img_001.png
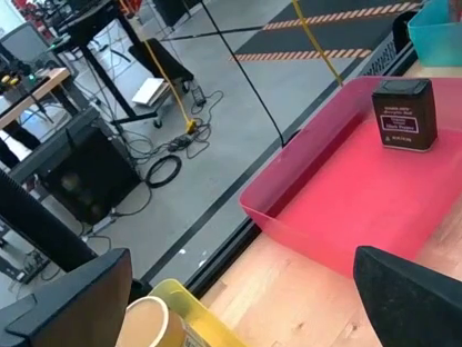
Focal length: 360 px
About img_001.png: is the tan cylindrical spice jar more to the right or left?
Left
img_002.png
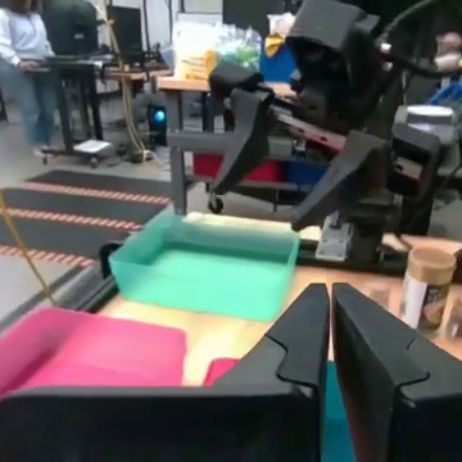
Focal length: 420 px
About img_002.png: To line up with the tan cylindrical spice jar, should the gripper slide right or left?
Right
